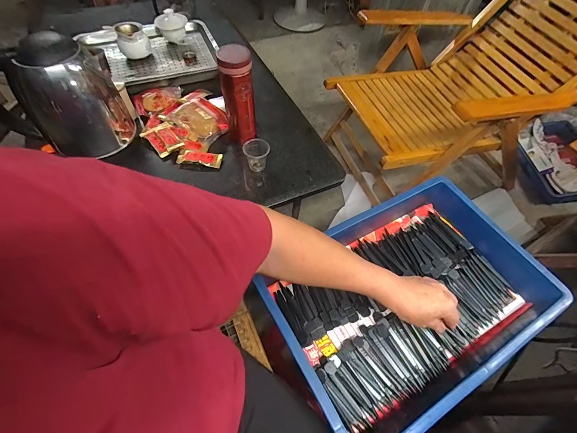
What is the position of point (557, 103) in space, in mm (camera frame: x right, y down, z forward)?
(765, -320, 831)

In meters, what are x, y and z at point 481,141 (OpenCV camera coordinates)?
(0.664, -0.257, 1.005)

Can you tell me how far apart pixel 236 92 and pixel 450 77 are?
3.359 ft

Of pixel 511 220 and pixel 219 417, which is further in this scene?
pixel 511 220

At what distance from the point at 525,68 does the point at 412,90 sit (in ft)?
1.21

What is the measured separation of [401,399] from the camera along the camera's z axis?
423 mm

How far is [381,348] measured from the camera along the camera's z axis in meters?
0.45

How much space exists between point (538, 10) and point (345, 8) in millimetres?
1535

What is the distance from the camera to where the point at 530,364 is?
2.537 feet

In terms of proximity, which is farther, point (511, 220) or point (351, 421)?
point (511, 220)

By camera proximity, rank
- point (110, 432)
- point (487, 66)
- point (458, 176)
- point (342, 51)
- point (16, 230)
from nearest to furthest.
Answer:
point (16, 230) < point (110, 432) < point (487, 66) < point (458, 176) < point (342, 51)

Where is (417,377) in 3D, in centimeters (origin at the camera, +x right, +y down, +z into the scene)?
(19.0, 23.8, 43.2)

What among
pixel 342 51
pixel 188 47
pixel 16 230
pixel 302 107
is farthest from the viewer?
pixel 342 51

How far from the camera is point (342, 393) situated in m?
0.42

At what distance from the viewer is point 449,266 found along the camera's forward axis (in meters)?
0.54

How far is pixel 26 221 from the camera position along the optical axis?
0.394 feet

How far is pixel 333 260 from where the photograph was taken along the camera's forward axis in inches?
13.19

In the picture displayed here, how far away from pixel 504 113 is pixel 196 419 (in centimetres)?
92.1

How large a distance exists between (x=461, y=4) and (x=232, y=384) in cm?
161.1

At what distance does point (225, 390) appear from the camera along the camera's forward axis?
329 millimetres

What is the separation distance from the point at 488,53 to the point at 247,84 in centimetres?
107.6

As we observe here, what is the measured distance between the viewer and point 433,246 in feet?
1.84

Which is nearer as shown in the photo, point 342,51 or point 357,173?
point 357,173
